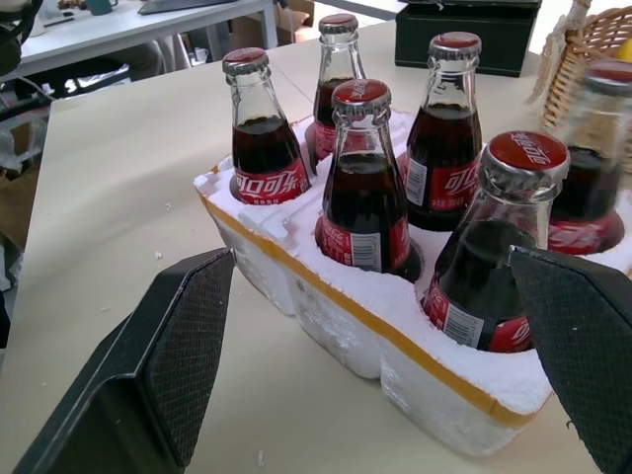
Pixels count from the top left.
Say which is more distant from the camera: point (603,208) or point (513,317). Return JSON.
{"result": "point (603,208)"}

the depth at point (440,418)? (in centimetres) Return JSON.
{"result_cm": 21.5}

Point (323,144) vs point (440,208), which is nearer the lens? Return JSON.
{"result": "point (440,208)"}

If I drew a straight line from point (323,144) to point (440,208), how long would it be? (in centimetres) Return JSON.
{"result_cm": 11.1}

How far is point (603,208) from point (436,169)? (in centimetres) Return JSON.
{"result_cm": 9.1}

